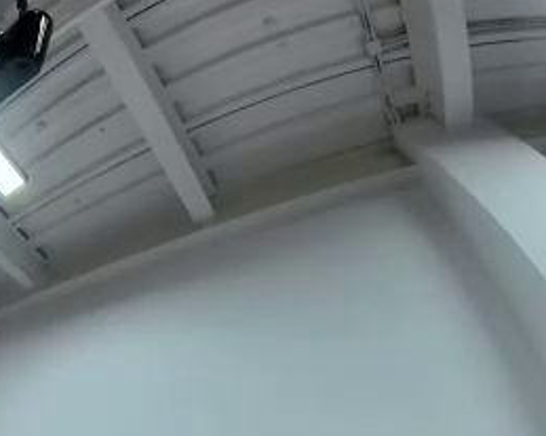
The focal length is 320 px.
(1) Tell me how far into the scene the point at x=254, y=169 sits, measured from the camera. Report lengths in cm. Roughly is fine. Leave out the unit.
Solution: 225
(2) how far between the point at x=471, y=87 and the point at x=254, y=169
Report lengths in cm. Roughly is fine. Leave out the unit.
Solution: 139
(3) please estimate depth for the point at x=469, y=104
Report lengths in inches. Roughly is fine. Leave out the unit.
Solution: 69
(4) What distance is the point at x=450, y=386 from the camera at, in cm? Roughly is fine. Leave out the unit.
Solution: 94
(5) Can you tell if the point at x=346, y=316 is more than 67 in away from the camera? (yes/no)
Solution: No.
